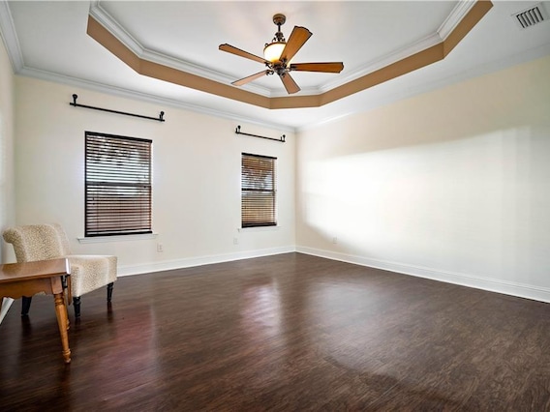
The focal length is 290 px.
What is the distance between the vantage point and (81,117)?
3.81m

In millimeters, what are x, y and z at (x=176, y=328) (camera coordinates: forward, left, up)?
(2451, 847, -1054)

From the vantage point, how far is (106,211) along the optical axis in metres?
4.00

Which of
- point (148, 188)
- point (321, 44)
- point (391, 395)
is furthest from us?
point (148, 188)

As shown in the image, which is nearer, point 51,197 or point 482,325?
point 482,325

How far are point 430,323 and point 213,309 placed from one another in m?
2.04

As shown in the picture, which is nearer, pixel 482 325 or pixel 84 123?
pixel 482 325

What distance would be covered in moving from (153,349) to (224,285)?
64.3 inches

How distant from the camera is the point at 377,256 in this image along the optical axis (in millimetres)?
4814

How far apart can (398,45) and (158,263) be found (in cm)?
450

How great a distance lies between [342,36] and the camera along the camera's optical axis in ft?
10.9

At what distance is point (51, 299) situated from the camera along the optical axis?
123 inches

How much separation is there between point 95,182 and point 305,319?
3314mm

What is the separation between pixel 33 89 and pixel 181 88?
1.77 metres

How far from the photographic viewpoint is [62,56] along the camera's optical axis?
3.17 m

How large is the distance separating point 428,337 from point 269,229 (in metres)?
3.87

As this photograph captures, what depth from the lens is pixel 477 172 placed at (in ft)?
12.1

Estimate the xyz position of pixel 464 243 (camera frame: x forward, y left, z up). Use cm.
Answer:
(381, -249, -49)

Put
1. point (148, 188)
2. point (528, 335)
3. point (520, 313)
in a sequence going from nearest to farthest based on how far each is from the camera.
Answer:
1. point (528, 335)
2. point (520, 313)
3. point (148, 188)

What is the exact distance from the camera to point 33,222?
3.48m

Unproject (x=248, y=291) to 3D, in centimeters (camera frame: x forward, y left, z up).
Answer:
(347, 33, -104)

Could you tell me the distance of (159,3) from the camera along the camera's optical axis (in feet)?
8.97

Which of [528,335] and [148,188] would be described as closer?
[528,335]
